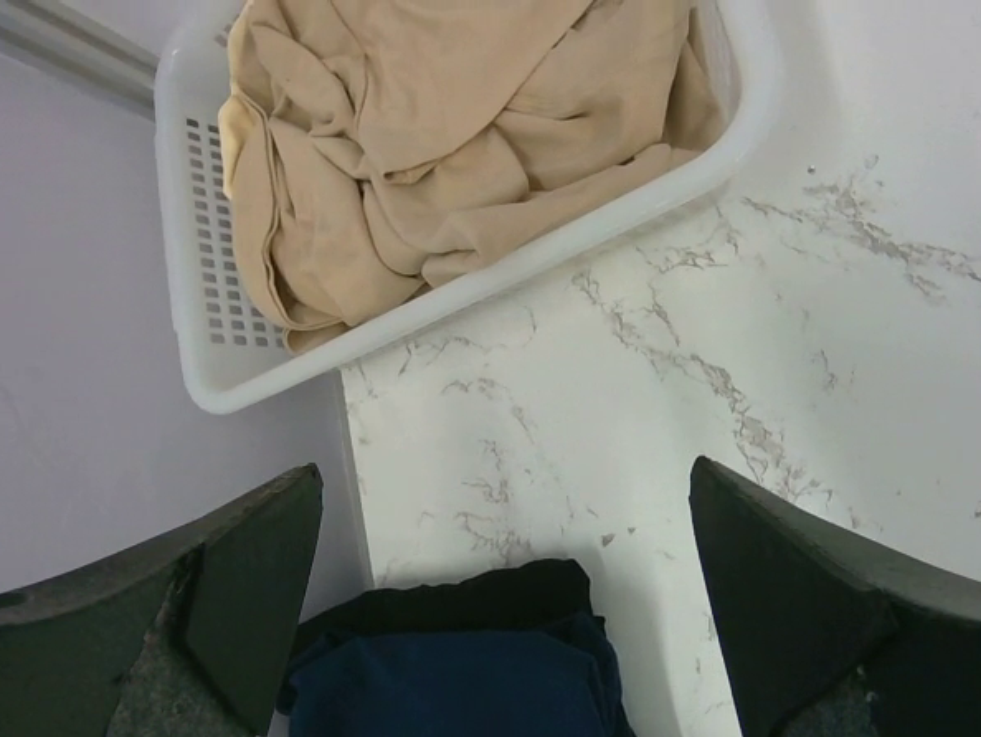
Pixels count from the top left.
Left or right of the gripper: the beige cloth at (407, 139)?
Left, no doubt.
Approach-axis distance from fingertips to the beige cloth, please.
Looks like 0.246 metres.
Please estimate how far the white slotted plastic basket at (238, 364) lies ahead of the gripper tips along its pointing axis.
About 0.188 metres, forward only.
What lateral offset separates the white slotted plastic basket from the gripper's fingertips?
0.164 metres to the left, roughly.
